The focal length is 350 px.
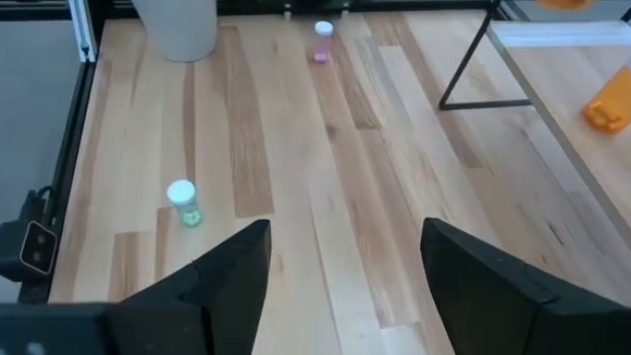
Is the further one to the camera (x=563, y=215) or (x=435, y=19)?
(x=435, y=19)

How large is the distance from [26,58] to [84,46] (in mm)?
84

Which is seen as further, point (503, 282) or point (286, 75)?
point (286, 75)

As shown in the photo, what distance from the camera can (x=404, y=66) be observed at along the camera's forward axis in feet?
1.938

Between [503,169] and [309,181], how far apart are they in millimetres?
273

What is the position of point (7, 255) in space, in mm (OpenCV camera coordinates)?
(-272, 69, 308)

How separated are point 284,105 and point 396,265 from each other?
0.273 meters

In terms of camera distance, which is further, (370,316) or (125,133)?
(125,133)

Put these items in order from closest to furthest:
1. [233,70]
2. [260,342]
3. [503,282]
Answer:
[503,282] < [260,342] < [233,70]

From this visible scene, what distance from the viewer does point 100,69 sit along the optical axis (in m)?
0.519

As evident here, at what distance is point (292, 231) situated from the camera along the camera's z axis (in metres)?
0.407

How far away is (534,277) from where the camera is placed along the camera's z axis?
2.69 inches

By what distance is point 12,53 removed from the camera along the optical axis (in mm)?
516

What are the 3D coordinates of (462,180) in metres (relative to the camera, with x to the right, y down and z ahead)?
(0.197, 0.004, 0.473)

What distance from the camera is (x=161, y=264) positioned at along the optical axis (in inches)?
14.62

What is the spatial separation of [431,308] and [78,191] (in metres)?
0.418

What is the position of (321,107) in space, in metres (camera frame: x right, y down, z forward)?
(0.009, -0.103, 0.521)

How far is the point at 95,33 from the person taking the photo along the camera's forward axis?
54.4 cm

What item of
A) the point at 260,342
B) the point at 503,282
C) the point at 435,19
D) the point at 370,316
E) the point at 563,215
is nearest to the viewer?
the point at 503,282

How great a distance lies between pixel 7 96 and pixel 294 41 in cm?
42.1

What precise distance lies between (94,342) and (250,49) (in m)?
0.592

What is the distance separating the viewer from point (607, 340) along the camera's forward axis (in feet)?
0.153

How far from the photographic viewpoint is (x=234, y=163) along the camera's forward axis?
0.450 metres
